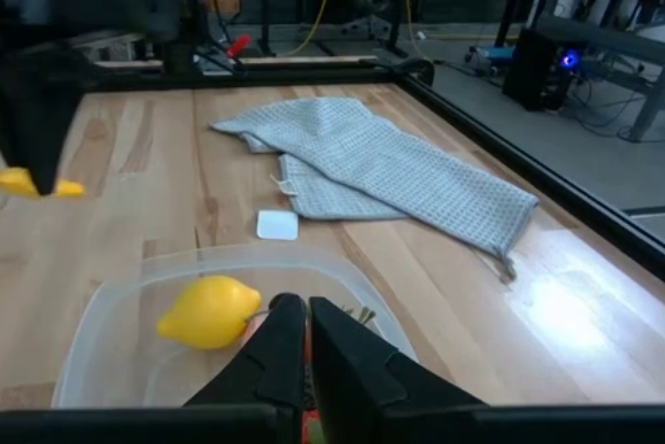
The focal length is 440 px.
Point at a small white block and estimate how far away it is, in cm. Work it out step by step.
Pixel: (278, 222)
Edge pixels: (258, 225), (298, 225)
Apparent size = 298 − 258 = 40 px
Actual size ≈ 3.6 cm
Distance from the camera = focal length × actual size / apparent size = 440 × 3.6 / 40 = 39.6 cm
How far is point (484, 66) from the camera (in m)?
3.93
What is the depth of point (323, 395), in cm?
8.5
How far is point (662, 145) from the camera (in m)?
2.83
